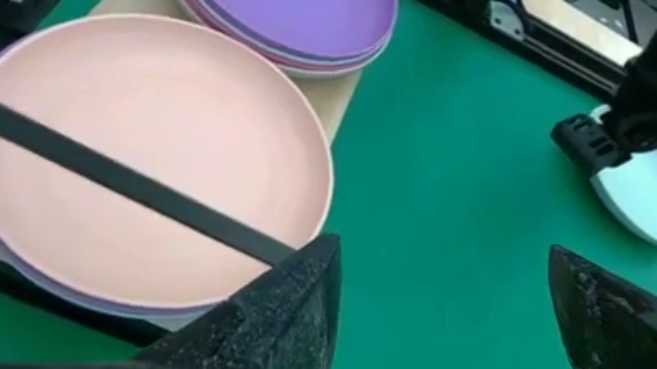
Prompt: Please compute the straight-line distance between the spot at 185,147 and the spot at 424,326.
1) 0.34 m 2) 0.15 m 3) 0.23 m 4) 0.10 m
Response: 3) 0.23 m

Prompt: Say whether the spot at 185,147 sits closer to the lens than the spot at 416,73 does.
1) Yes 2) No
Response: 1) Yes

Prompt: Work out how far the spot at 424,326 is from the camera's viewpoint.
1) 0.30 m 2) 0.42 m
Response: 2) 0.42 m

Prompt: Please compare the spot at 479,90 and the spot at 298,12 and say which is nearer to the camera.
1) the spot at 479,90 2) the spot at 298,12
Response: 2) the spot at 298,12

